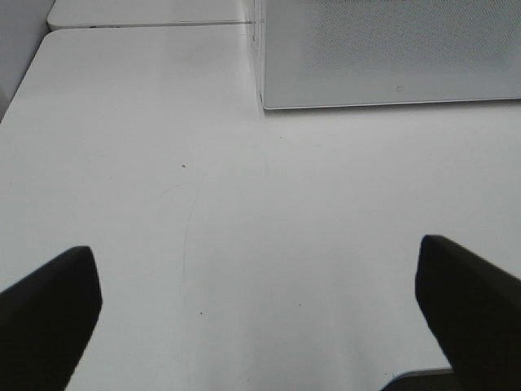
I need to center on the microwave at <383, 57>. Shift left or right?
I'm going with right.
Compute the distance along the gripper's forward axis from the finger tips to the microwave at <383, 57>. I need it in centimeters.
It's 40.2 centimeters.
